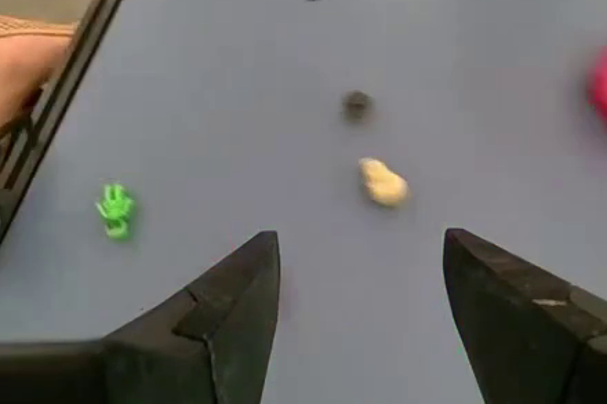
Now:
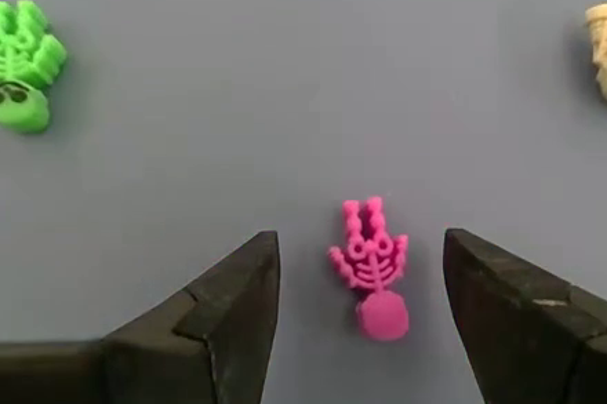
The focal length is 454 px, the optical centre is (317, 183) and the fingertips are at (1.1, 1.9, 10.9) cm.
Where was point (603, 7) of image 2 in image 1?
[362, 160]
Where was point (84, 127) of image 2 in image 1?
[147, 239]
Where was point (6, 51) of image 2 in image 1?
[111, 207]
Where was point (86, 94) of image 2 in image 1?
[144, 223]
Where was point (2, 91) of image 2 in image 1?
[111, 223]
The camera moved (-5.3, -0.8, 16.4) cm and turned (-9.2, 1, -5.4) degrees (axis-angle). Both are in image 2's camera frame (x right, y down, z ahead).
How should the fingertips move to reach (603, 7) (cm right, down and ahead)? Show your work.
Same point in image 1: (362, 160)
Lens distortion: small
With the camera's turn undone = (362, 160) rotated by (9.2, -1, 5.4) degrees = (360, 90)
Shift in x = 360 − 603 = -243 px
Pixels from centre = 360 − 317 = 43 px
Depth = (focal length × move right − pixels from centre × move ahead) ÷ shift = (454 × (-5.3) − 43 × 16.4) ÷ (-243) = (-2406.2 − 705.2) ÷ (-243) = -3111.4 ÷ (-243) = 12.8 cm
Right of the camera = (x − centre x) × depth ÷ focal length = (603 − 317) × 12.8 ÷ 454 = 8.1 cm
Down from the camera = (y − centre y) × depth ÷ focal length = (7 − 183) × 12.8 ÷ 454 = -5.0 cm
Offset = (right, down, depth) − fingertips = (8.1, -5.0, 12.8) − (1.1, 1.9, 10.9) = (7.0, -6.9, 1.9) cm
Between the fingers? no
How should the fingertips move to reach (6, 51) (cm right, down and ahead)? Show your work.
Same point in image 1: (111, 207)
Lens distortion: small
With the camera's turn undone = (111, 207) rotated by (9.2, -1, 5.4) degrees = (102, 114)
Shift in x = 102 − 6 = 96 px
Pixels from centre = 102 − 317 = -215 px
Depth = (focal length × move right − pixels from centre × move ahead) ÷ shift = (454 × (-5.3) − (-215) × 16.4) ÷ 96 = (-2406.2 − (-3526)) ÷ 96 = 1119.8 ÷ 96 = 11.7 cm
Right of the camera = (x − centre x) × depth ÷ focal length = (6 − 317) × 11.7 ÷ 454 = -8.0 cm
Down from the camera = (y − centre y) × depth ÷ focal length = (51 − 183) × 11.7 ÷ 454 = -3.4 cm
Offset = (right, down, depth) − fingertips = (-8.0, -3.4, 11.7) − (1.1, 1.9, 10.9) = (-9.1, -5.3, 0.8) cm
Between the fingers? no
